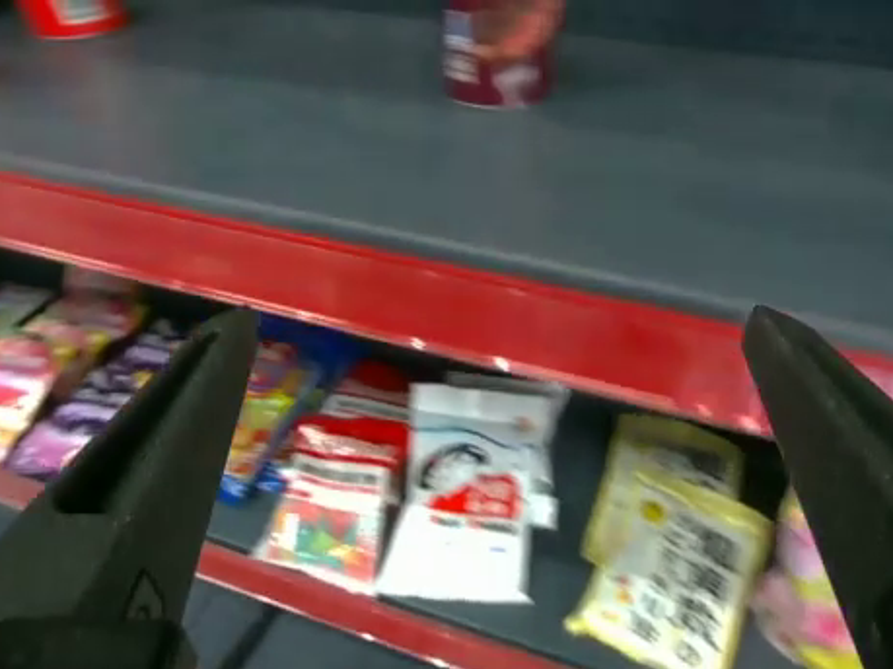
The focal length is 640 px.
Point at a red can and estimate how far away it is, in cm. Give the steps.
Pixel: (499, 30)
Edge pixels: (444, 54), (551, 54)
Size in pixels = 551 - 444 = 107 px
True size ≈ 6.1 cm
Distance = focal length * true size / size in pixels = 640 * 6.1 / 107 = 36.5 cm
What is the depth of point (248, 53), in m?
0.453
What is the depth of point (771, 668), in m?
0.557
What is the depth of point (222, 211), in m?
0.296
